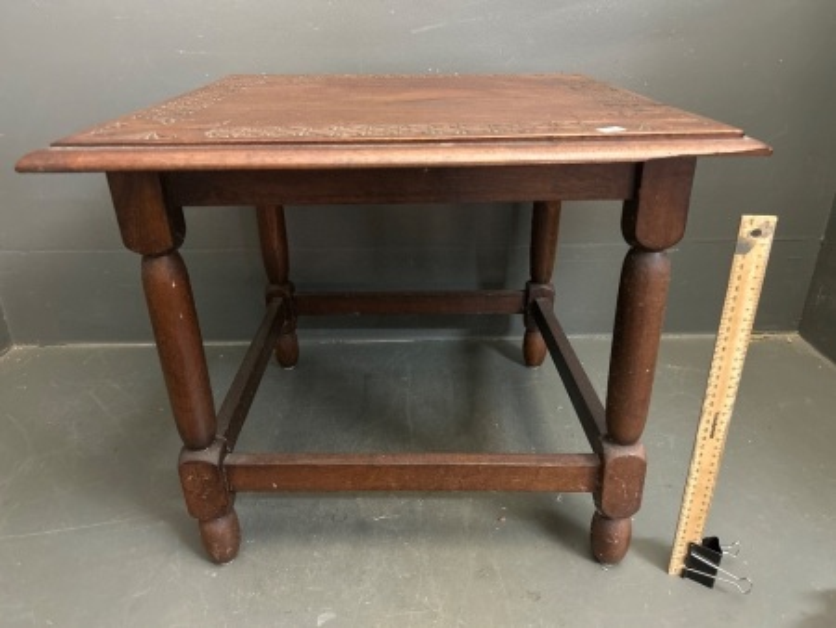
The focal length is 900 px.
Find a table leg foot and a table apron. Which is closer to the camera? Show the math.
Table leg foot: at (222, 537), depth ≈ 80.5 cm
Table apron: at (404, 186), depth ≈ 68.4 cm
Comparison: 68.4 < 80.5
Closer to the camera: table apron
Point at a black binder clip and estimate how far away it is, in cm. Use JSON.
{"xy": [710, 565], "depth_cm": 78.5}
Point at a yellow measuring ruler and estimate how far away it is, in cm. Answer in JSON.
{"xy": [723, 379], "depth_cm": 72.5}
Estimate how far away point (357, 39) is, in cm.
104.7
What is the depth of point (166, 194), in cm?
67.8
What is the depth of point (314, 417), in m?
1.035
